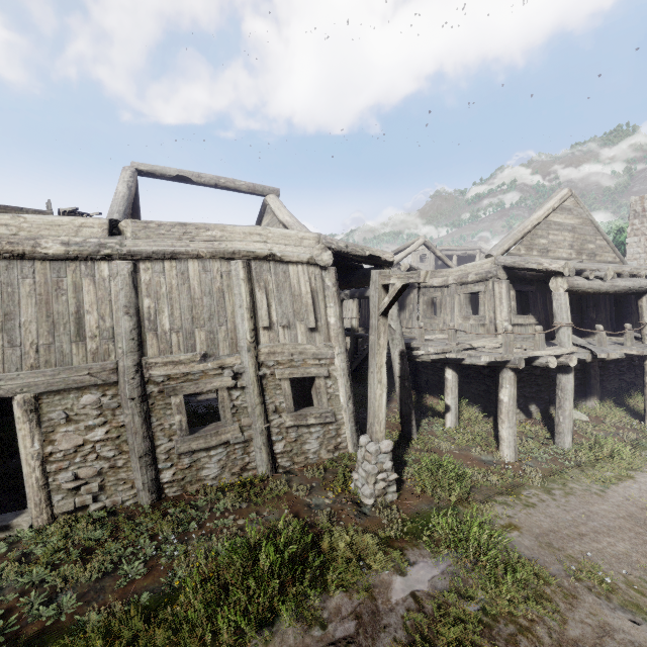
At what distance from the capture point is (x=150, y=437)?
6.69m

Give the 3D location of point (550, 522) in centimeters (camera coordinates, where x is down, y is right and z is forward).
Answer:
(366, 418, 596)

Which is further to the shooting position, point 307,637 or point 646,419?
point 646,419

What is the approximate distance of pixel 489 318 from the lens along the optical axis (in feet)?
39.5

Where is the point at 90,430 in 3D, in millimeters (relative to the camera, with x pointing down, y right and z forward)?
(2073, -4530, 6289)

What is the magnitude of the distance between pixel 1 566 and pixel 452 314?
14272mm

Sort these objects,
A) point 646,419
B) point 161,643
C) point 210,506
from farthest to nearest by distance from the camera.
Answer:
point 646,419, point 210,506, point 161,643

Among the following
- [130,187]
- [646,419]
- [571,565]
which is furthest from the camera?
[646,419]

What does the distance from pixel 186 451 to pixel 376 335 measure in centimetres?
477

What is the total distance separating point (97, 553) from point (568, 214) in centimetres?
1816

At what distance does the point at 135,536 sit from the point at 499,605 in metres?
5.75

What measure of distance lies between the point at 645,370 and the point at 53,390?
17276mm

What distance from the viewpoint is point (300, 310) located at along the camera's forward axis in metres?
8.31

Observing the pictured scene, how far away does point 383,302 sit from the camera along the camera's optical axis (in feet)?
21.1

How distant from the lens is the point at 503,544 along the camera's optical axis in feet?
16.4

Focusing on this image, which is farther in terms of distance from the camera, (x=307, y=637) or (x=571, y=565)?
(x=571, y=565)

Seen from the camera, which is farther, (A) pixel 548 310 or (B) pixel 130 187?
(A) pixel 548 310

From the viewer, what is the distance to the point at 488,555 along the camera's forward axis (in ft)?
15.4

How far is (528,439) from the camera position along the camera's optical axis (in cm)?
1021

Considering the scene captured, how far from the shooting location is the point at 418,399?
44.5 ft

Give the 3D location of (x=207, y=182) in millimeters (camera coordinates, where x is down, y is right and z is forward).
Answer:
(-5088, -4176, 11672)

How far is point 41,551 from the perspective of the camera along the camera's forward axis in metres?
5.30

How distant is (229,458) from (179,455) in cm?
109
